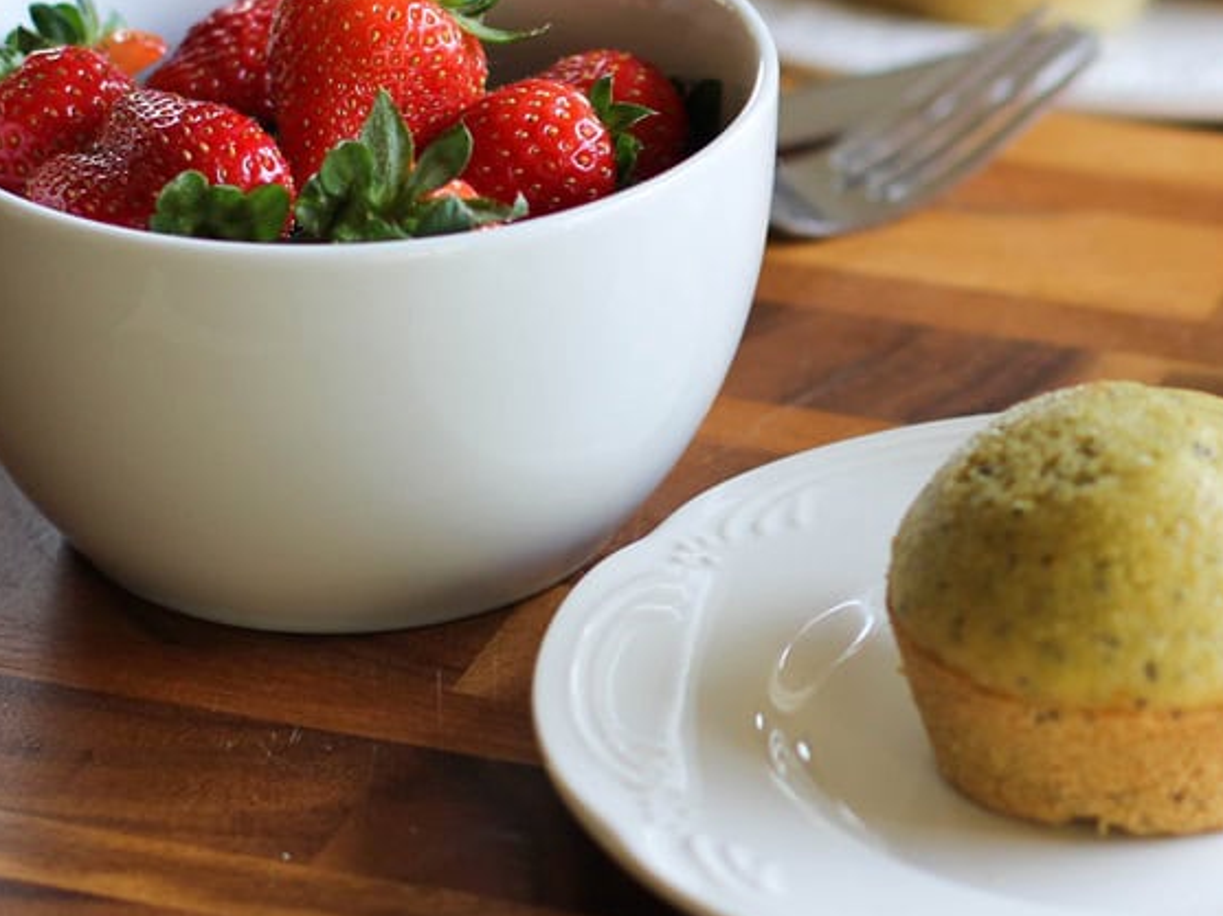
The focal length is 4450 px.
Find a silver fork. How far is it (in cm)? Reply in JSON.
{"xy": [929, 132], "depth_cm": 80.7}
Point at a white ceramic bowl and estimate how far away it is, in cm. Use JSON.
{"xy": [348, 345], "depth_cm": 61.5}
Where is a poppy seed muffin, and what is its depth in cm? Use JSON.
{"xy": [1134, 613], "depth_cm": 58.7}
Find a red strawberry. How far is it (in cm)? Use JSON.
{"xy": [378, 34], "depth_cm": 64.5}
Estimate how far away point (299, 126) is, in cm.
64.2
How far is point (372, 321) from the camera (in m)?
0.614
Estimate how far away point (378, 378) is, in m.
0.619
